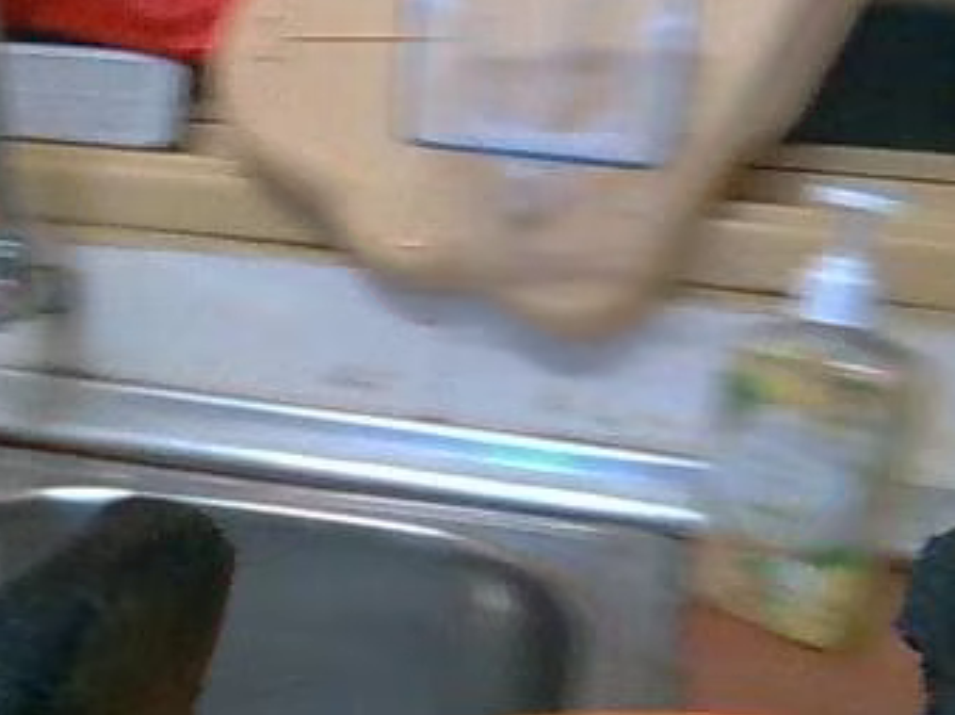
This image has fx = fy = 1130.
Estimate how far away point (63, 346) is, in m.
0.664
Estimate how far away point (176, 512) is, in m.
0.095
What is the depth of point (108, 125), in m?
0.653
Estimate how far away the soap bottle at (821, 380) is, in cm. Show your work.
Physical size ≈ 17.7 cm
Endpoints: (769, 625), (861, 193)
Size in the image = sqrt((861 - 769)^2 + (625 - 193)^2) = 442 px
Depth = focal length * physical size / size in the image = 1130 * 17.7 / 442 = 45.3 cm
